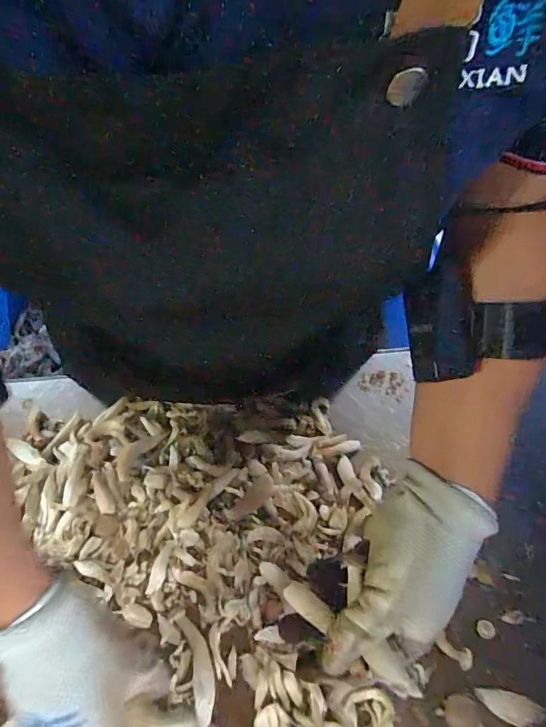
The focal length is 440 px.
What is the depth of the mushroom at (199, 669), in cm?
36.1
